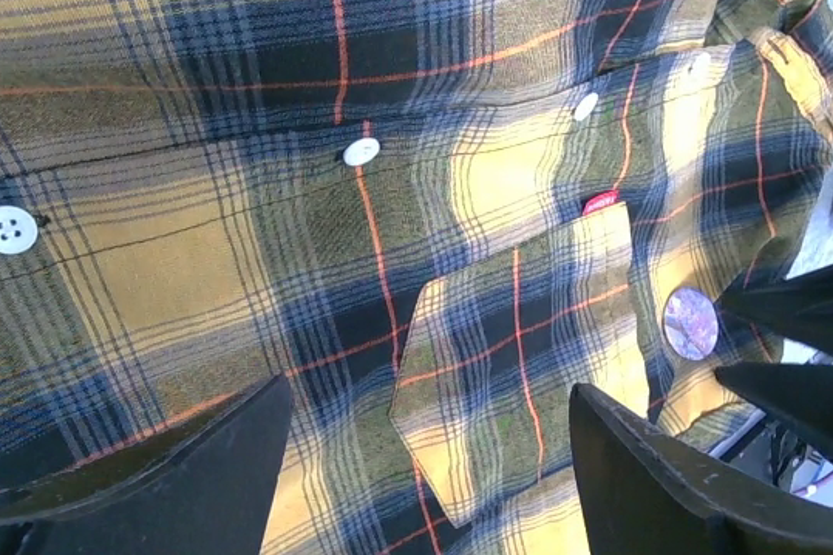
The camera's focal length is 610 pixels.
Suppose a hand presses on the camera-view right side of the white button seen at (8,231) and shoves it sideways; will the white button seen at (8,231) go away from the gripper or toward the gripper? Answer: away from the gripper
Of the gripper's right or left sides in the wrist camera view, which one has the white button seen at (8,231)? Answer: left
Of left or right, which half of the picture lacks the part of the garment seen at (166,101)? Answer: right
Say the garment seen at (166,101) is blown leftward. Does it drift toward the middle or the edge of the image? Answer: the edge
